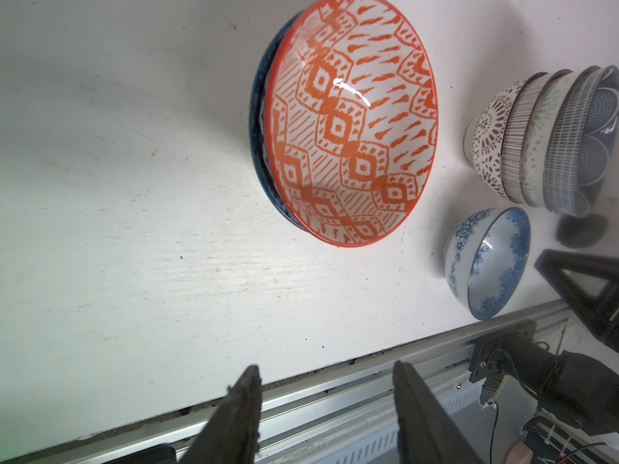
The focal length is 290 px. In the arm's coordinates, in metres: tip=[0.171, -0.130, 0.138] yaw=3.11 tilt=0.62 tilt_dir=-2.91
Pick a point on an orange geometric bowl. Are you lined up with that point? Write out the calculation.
Orange geometric bowl: at (352, 115)
Spot straight below the gripper: (224, 242)
Offset right in the picture: about 0.089 m
Offset up in the picture: about 0.077 m
Picture right, in the arm's axes = (cos(yaw), sin(yaw)) = (cos(3.11), sin(3.11)) = (-1.000, 0.032)
Picture up, in the arm's axes = (-sin(yaw), cos(yaw)) = (-0.032, -1.000)
Move = offset right * picture right + offset up * picture up = 0.089 * (-1.000, 0.032) + 0.077 * (-0.032, -1.000) = (-0.091, -0.074) m
Target = tip + move = (0.171, -0.130) + (-0.091, -0.074) = (0.080, -0.204) m
Length of the move = sqrt((-0.091)^2 + (-0.074)^2) = 0.117 m
Lined up (within 0.02 m)? 0.117 >= 0.02, so no
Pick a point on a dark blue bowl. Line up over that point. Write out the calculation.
Dark blue bowl: at (261, 78)
Spot straight below the gripper: (224, 242)
Offset right in the picture: about 0.010 m
Offset up in the picture: about 0.091 m
Picture right, in the arm's axes = (cos(yaw), sin(yaw)) = (cos(3.11), sin(3.11)) = (-1.000, 0.032)
Picture up, in the arm's axes = (-sin(yaw), cos(yaw)) = (-0.032, -1.000)
Move = offset right * picture right + offset up * picture up = 0.010 * (-1.000, 0.032) + 0.091 * (-0.032, -1.000) = (-0.013, -0.091) m
Target = tip + move = (0.171, -0.130) + (-0.013, -0.091) = (0.158, -0.221) m
Length of the move = sqrt((-0.013)^2 + (-0.091)^2) = 0.092 m
Lined up before the move (within 0.02 m)? 0.092 >= 0.02, so no
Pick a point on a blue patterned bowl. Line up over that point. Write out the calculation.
Blue patterned bowl: at (503, 249)
Spot straight below the gripper: (224, 242)
Offset right in the picture: about 0.308 m
Offset up in the picture: about -0.067 m
Picture right, in the arm's axes = (cos(yaw), sin(yaw)) = (cos(3.11), sin(3.11)) = (-1.000, 0.032)
Picture up, in the arm's axes = (-sin(yaw), cos(yaw)) = (-0.032, -1.000)
Move = offset right * picture right + offset up * picture up = 0.308 * (-1.000, 0.032) + (-0.067) * (-0.032, -1.000) = (-0.306, 0.077) m
Target = tip + move = (0.171, -0.130) + (-0.306, 0.077) = (-0.135, -0.053) m
Length of the move = sqrt((-0.306)^2 + 0.077^2) = 0.316 m
Lined up before the move (within 0.02 m)? 0.316 >= 0.02, so no
